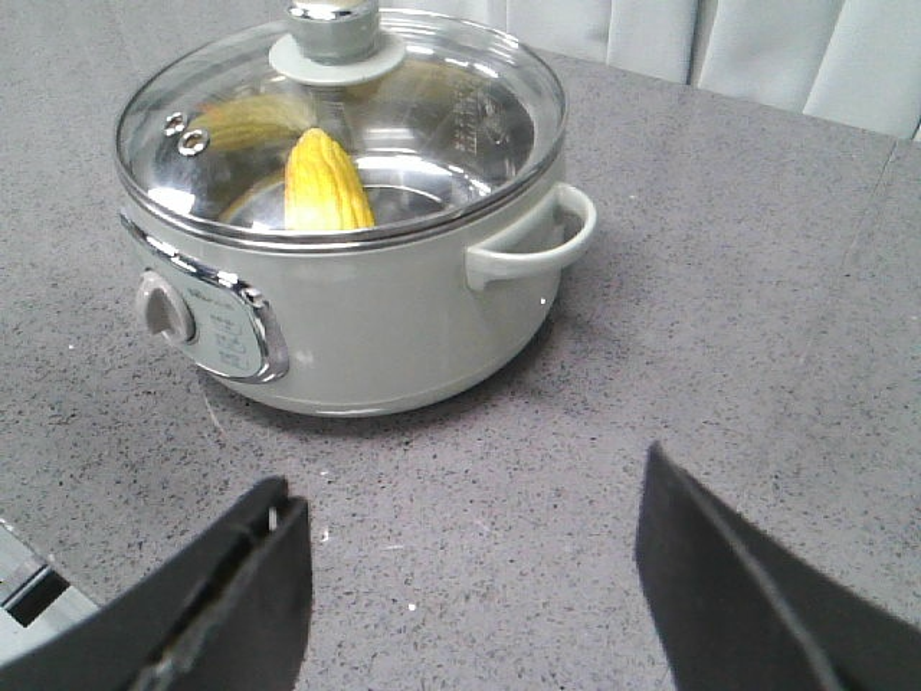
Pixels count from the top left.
Query: What is the fingertip distance to the corn @ <324, 193>, in mm?
Result: 318 millimetres
Query: How far does the TCP still need to travel forward to reach the level of the pot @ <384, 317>, in mm?
Result: 213 millimetres
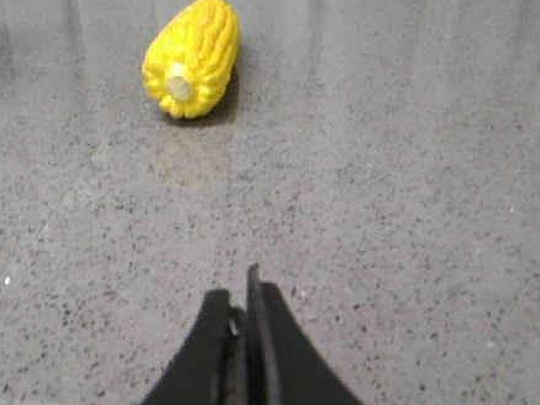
Query: What is the fingertip distance to the corn, in mm?
Result: 246 millimetres
